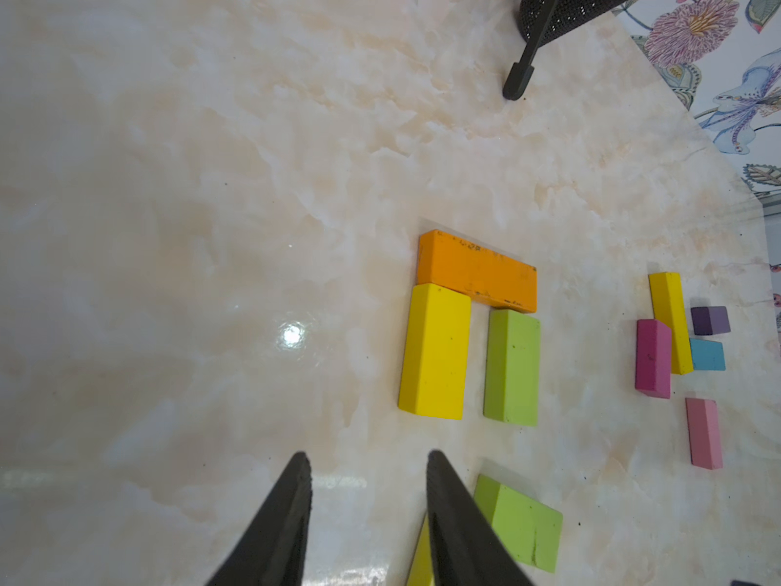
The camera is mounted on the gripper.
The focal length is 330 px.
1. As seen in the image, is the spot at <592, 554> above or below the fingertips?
In the image, the spot at <592, 554> is below the fingertips.
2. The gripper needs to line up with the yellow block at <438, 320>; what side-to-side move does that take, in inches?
Something like 1.3 inches to the right.
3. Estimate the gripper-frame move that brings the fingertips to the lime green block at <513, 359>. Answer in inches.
Go 3.2 inches to the right, 1.3 inches down and 3.5 inches forward.
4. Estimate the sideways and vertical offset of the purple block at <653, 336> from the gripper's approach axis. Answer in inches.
In the tool frame, pointing the fingers straight at the purple block at <653, 336> calls for a shift of 9.8 inches to the right and 3.1 inches down.
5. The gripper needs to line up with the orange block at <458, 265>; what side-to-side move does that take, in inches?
Something like 1.9 inches to the right.
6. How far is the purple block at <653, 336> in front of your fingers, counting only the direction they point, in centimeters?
Something like 17.6 centimeters.
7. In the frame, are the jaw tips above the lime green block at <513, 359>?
No.
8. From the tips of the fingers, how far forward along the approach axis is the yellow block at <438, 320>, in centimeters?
Around 7.8 centimeters forward.
